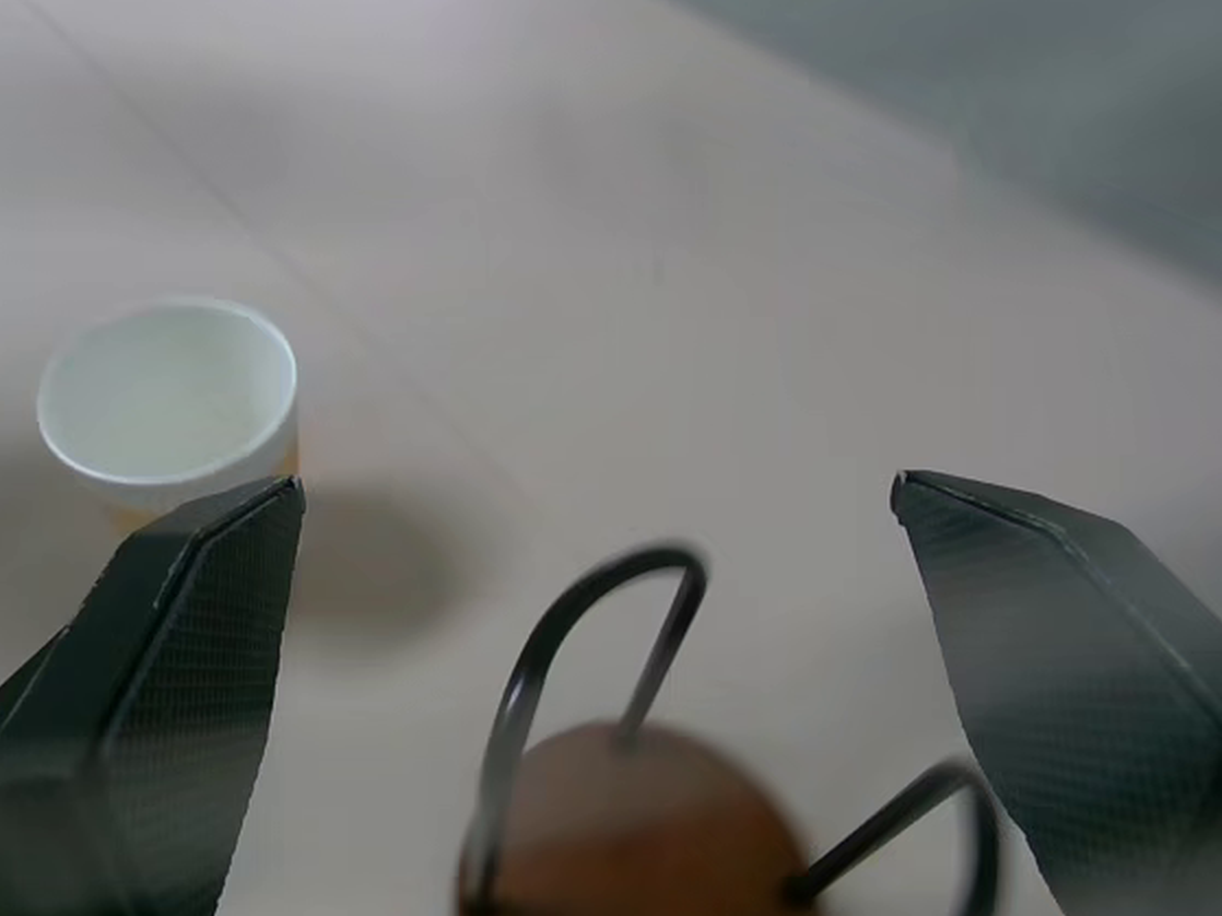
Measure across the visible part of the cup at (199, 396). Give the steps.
Real span ≈ 6.8 cm
Endpoints: (51, 449), (294, 363)
Span in the image = √((294 − 51)² + (449 − 363)²) = 258 px
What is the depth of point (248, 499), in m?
0.089
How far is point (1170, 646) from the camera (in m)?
0.064
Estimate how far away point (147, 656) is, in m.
0.064
